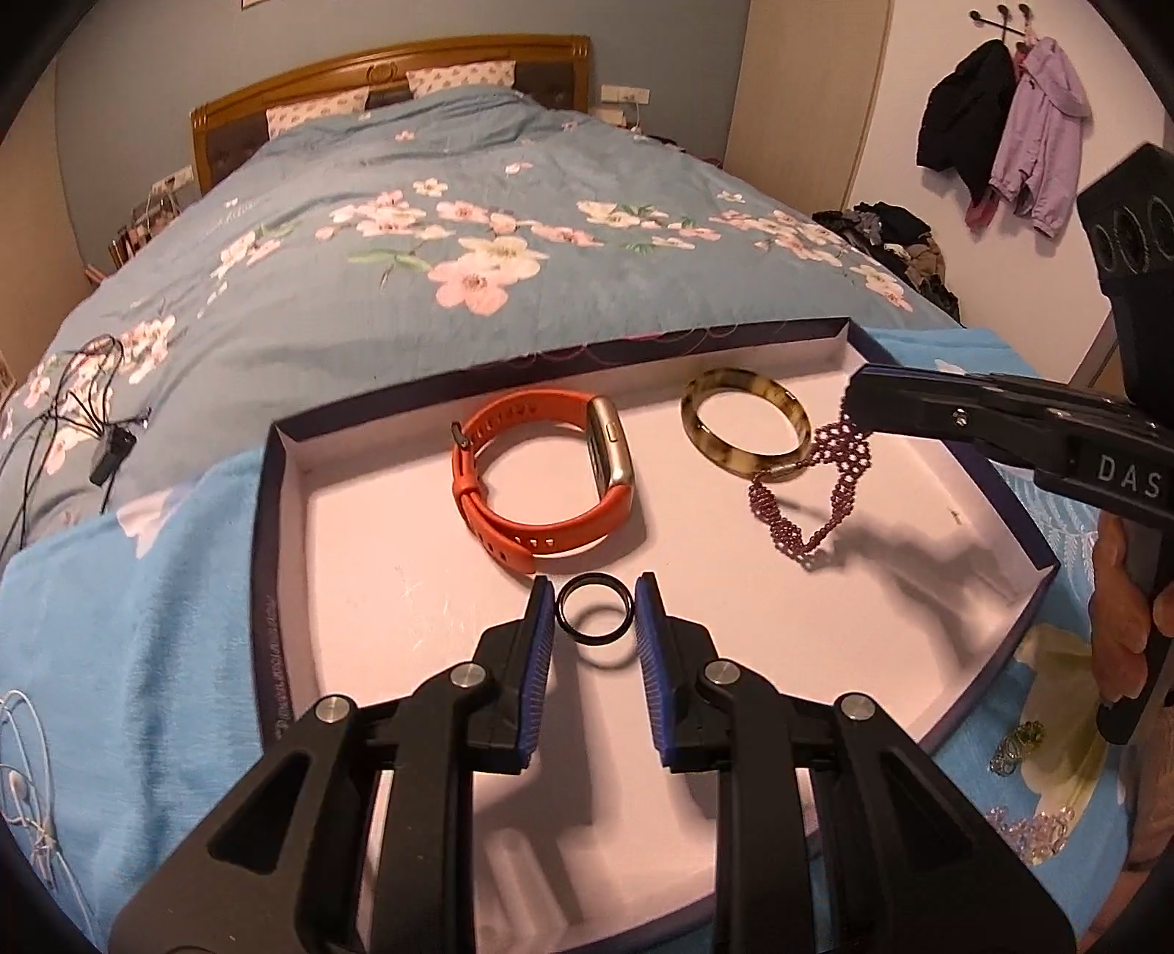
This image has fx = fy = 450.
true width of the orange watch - 6.0 cm
